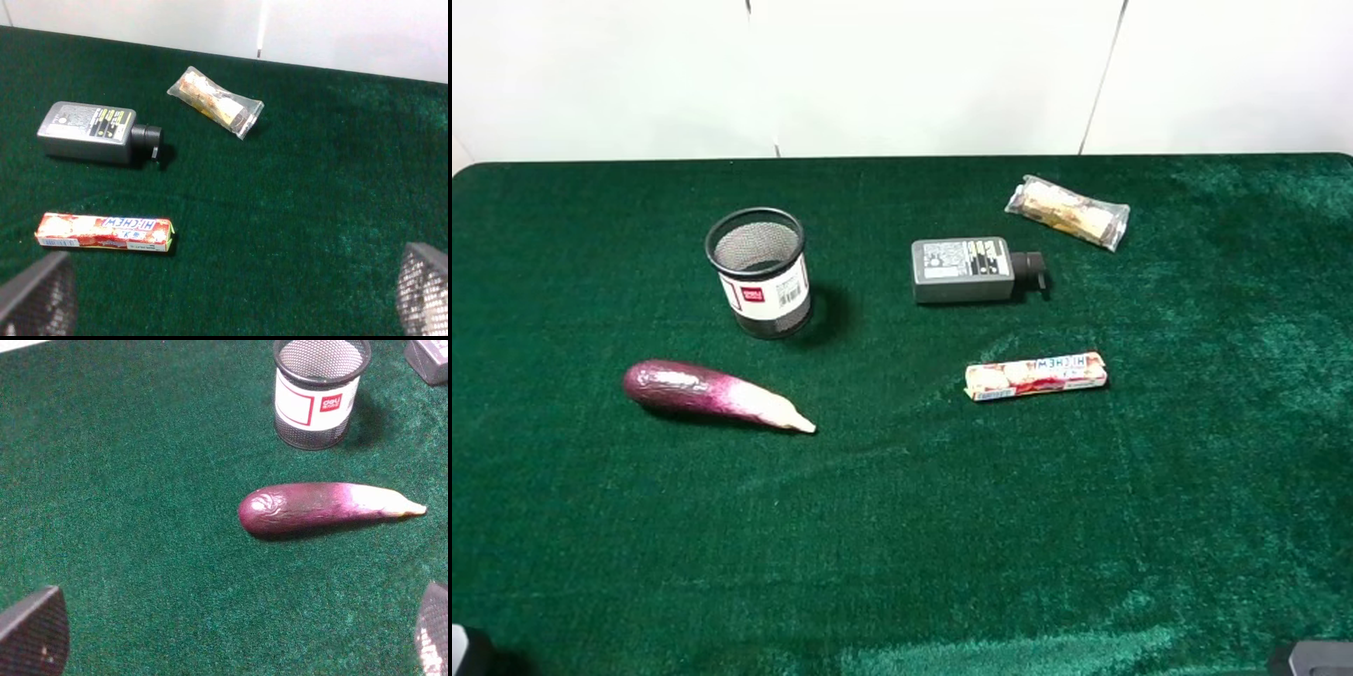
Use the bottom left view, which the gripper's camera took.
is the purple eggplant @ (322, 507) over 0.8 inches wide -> yep
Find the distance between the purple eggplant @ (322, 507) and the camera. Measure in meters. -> 0.376 meters
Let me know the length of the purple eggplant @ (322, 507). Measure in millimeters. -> 153 millimeters
